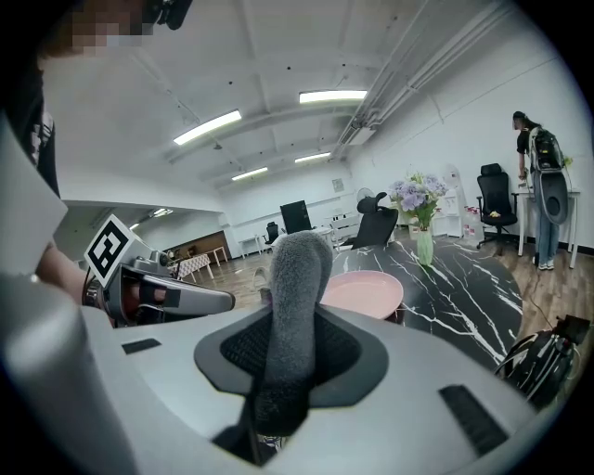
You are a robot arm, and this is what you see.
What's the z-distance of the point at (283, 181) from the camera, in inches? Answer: 212.8
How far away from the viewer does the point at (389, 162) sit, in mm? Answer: 3184
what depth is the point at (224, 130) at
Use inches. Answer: 98.5
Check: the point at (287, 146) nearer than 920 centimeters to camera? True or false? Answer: True.
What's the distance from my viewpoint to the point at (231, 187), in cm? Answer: 542.8
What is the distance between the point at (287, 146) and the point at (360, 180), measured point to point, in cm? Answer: 297.0
